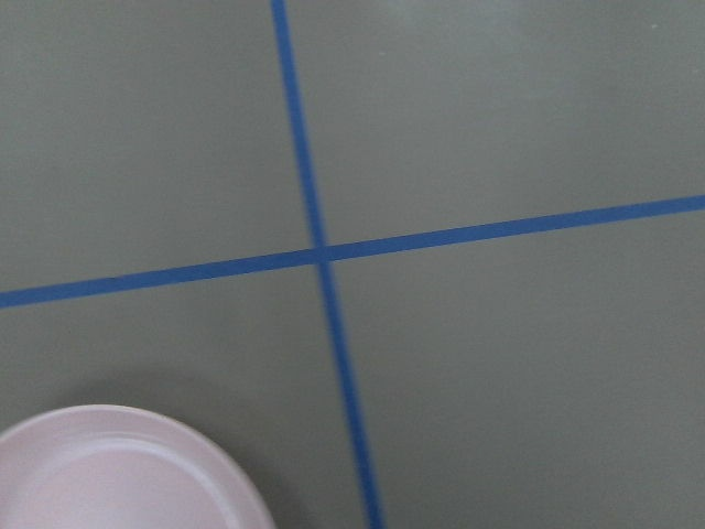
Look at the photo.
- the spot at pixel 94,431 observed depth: 302 mm
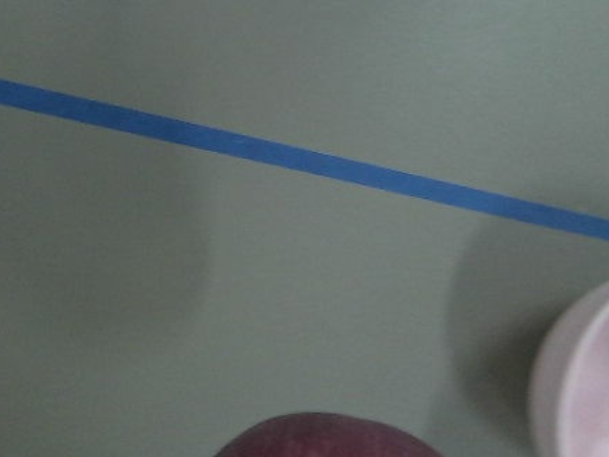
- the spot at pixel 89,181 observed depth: 265 mm
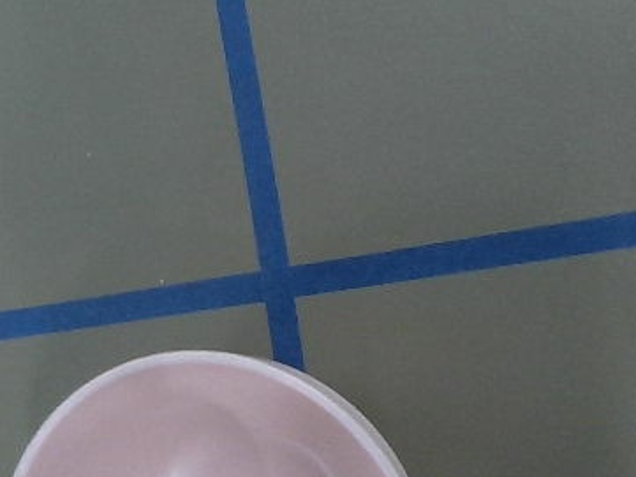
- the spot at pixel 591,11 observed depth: 239 mm
